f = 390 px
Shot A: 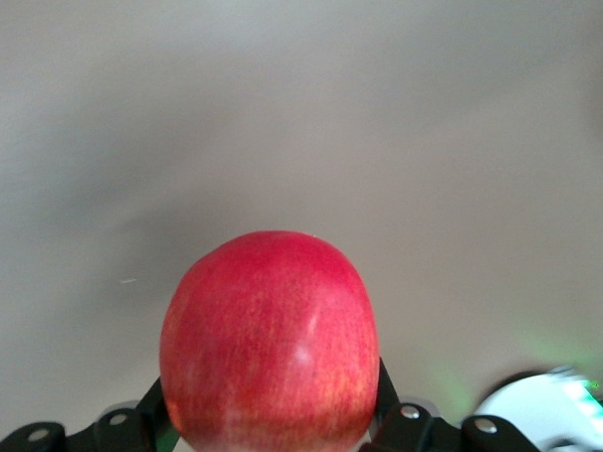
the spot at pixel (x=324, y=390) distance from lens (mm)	106
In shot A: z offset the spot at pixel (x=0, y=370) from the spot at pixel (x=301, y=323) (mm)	276
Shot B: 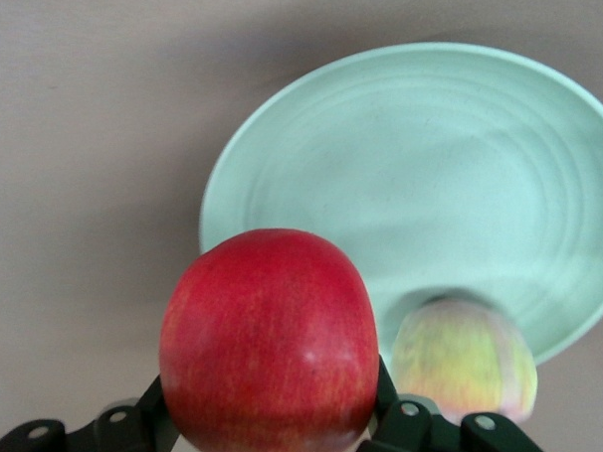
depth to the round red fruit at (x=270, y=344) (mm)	102
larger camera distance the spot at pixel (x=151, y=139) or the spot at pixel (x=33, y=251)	spot at pixel (x=33, y=251)
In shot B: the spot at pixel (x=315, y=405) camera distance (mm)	102
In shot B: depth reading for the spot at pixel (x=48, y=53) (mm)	198
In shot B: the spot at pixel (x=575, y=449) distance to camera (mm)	320
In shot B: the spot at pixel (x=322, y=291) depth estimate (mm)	110
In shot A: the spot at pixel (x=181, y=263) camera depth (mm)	366
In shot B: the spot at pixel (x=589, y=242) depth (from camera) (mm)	206
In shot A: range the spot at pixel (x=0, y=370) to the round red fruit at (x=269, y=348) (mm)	421
